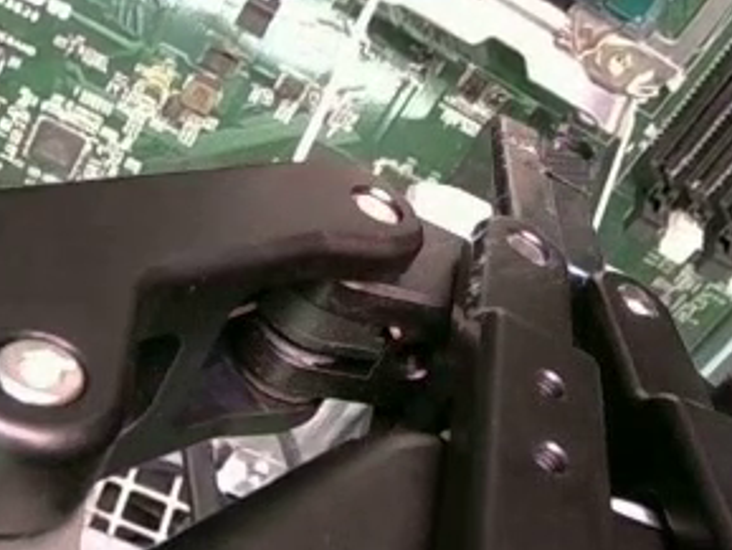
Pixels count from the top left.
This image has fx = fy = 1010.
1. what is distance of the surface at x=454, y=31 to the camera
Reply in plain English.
Relative to the camera, the surface at x=454, y=31 sits at a depth of 0.200 m.
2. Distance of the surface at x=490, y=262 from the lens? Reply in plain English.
The camera sees the surface at x=490, y=262 at a depth of 0.117 m.
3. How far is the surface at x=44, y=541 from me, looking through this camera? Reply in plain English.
The distance from the camera to the surface at x=44, y=541 is 0.073 m.
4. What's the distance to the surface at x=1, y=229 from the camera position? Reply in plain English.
The camera is separated from the surface at x=1, y=229 by 0.083 m.
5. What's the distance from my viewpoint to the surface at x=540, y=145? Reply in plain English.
Judging by eye, the surface at x=540, y=145 is 0.163 m from the camera.
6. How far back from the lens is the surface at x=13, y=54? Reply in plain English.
The depth of the surface at x=13, y=54 is 0.225 m.
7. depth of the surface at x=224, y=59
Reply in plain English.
The surface at x=224, y=59 sits 0.220 m from the camera.
